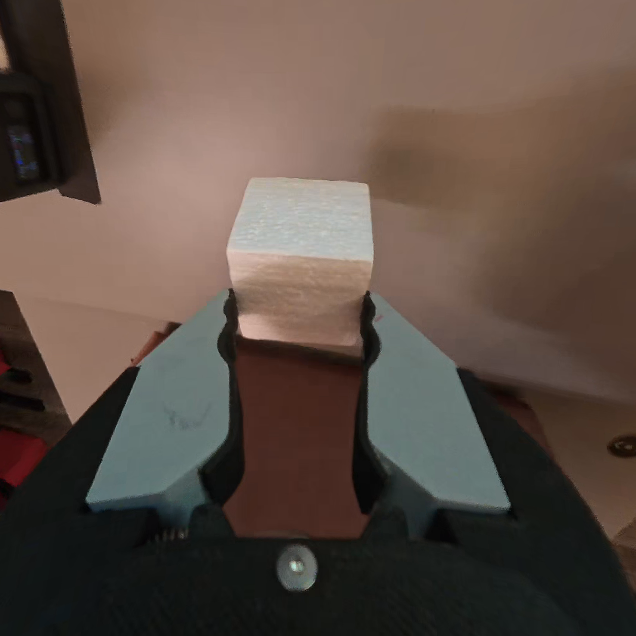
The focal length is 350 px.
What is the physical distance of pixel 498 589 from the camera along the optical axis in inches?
1.91

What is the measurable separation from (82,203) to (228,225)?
5.05 inches

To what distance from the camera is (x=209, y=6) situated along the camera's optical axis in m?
0.202

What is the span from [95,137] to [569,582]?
330mm

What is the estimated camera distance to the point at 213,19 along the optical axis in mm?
204

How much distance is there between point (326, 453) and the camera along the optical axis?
0.258 m

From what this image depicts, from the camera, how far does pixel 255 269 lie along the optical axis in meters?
0.119

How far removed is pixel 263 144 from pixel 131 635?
0.250m

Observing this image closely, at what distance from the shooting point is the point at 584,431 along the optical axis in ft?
1.182

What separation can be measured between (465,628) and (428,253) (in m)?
0.237

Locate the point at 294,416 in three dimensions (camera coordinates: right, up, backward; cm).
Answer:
(-2.1, -8.1, -28.5)

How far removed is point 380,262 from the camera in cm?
26.6

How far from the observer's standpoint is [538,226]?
0.236 meters

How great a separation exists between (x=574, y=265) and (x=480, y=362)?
0.316ft

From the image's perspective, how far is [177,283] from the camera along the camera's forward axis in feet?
1.002

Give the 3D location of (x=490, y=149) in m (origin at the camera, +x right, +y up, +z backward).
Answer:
(0.103, 0.102, -0.218)

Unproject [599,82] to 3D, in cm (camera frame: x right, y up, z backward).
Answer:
(14.8, 12.4, -19.5)

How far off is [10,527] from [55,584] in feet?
0.049
